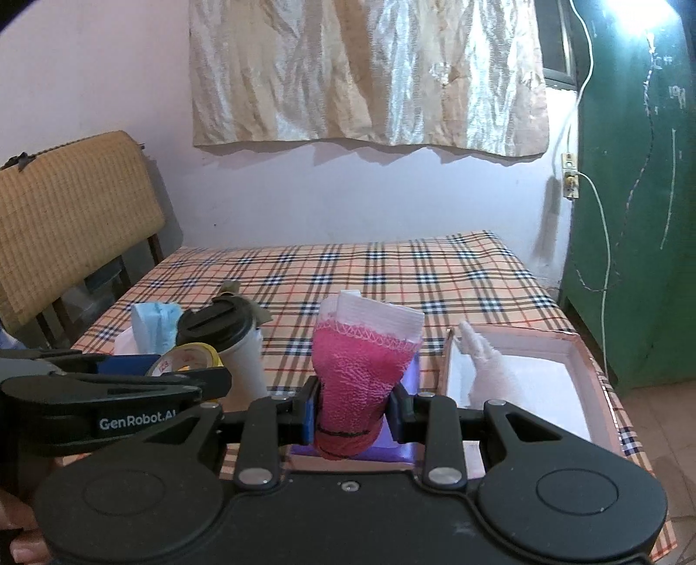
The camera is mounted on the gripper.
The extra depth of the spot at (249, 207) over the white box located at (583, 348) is 842 millimeters.
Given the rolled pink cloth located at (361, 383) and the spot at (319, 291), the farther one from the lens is the spot at (319, 291).
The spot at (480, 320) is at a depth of 471 millimeters.
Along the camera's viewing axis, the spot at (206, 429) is 73 millimeters out.
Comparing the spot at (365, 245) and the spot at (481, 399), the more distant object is the spot at (365, 245).
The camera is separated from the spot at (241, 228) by 1232 millimeters.
